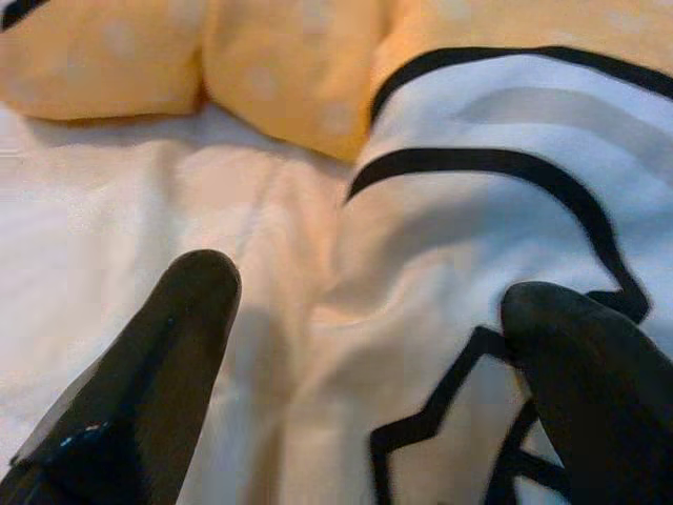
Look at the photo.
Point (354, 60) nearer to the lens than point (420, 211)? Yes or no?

no

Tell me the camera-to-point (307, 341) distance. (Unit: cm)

10.6 centimetres, roughly.

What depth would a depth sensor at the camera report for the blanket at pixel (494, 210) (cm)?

Looks like 10.2 centimetres.

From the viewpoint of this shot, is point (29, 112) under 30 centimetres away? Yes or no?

yes

